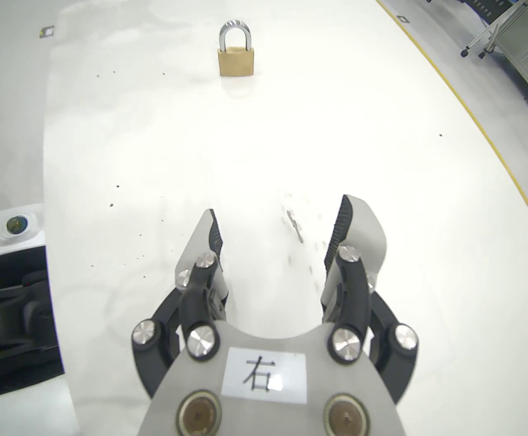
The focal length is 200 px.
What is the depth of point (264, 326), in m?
0.168
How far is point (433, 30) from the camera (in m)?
1.722
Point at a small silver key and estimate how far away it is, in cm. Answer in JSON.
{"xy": [295, 225], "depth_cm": 20.0}
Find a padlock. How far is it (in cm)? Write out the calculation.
Location: (236, 58)
Edge pixels: (218, 48), (253, 48)
Apparent span = 253 - 218 = 35 px
Actual span: about 4.3 cm
Distance from the camera = focal length * actual span / apparent span = 200 * 4.3 / 35 = 24.6 cm
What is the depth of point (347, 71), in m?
0.287
